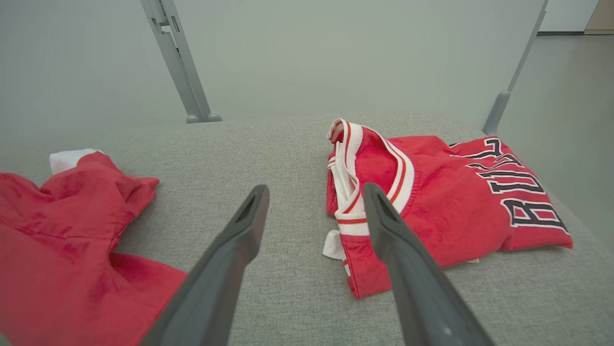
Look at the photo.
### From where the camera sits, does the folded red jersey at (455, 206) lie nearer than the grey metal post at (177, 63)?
yes

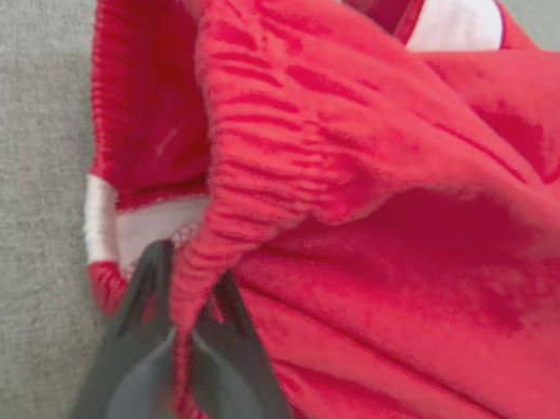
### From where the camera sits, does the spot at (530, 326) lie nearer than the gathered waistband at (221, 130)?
no

